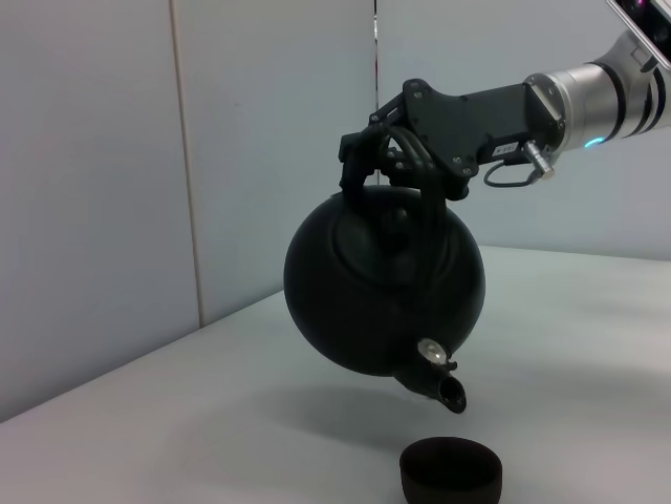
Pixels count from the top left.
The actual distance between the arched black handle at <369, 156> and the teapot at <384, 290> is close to 0.08 metres.
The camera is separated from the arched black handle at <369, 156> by 0.36 metres.
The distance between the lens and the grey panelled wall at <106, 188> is 0.51 metres.
